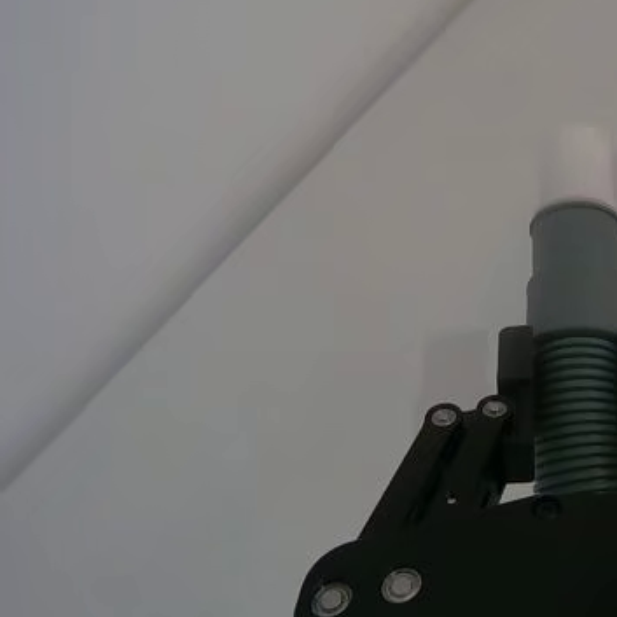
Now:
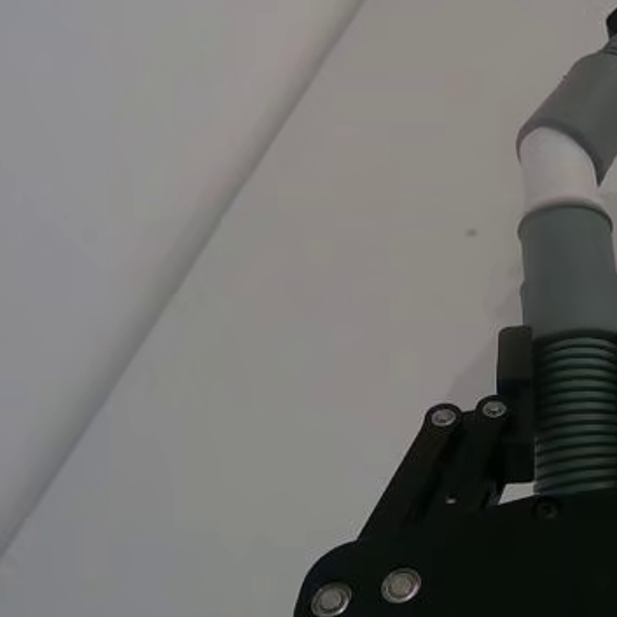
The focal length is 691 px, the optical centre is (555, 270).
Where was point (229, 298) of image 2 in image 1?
[445, 125]
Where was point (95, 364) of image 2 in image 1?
[304, 159]
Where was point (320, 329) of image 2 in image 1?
[533, 180]
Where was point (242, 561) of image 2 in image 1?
[413, 395]
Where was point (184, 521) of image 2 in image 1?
[363, 337]
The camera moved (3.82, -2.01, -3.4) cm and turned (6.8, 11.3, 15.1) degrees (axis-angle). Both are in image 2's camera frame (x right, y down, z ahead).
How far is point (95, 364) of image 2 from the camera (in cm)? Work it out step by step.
Same point in image 1: (304, 159)
Lens distortion: too large to triangulate
Depth ≈ 32.1 cm
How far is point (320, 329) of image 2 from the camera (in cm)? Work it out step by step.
Same point in image 1: (533, 180)
Lens distortion: small
Without the rotation = (533, 180) rotated by (-6.8, -11.3, -15.1) degrees = (383, 288)
Disparity in x = 383 - 320 = 63 px
Pixels from centre = 383 - 555 = -172 px
Depth = (focal length × move right - pixels from centre × move ahead) / disparity = (691 × 3.82 - (-172) × (-3.4)) / 63 = (2639.62 - 584.8) / 63 = 2054.82 / 63 = 32.6 cm
